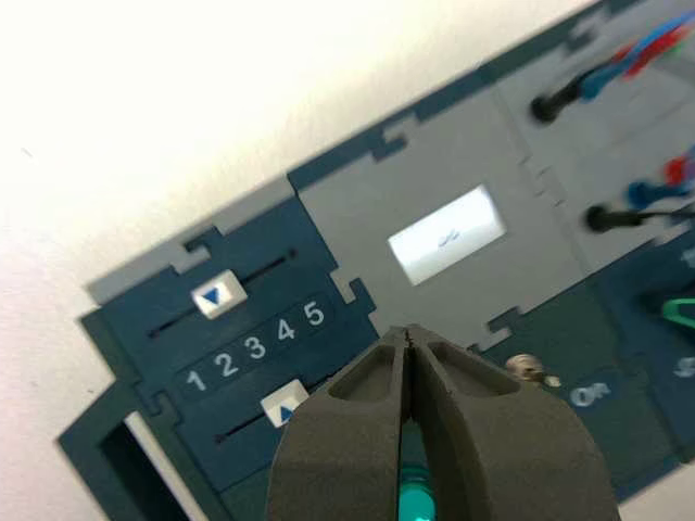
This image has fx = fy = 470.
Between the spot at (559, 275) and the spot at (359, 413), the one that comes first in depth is the spot at (359, 413).
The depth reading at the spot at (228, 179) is 10.3 inches.
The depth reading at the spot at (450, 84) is 8.2 inches.
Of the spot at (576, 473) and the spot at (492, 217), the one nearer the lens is the spot at (576, 473).
